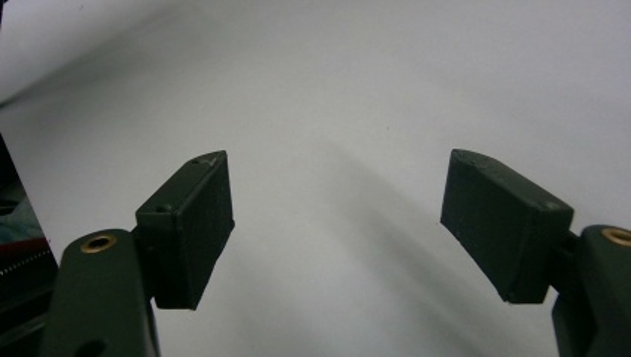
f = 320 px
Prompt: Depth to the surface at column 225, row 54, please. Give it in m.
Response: About 0.247 metres.

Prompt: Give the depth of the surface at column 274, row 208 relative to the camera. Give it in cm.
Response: Depth: 17.1 centimetres.

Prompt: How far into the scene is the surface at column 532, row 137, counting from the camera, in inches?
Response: Roughly 6.0 inches.

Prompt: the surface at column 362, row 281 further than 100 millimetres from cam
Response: yes

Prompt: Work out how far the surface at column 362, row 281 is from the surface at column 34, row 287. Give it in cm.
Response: My estimate is 19.8 centimetres.

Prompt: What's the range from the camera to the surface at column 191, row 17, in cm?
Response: It's about 28.6 centimetres away.

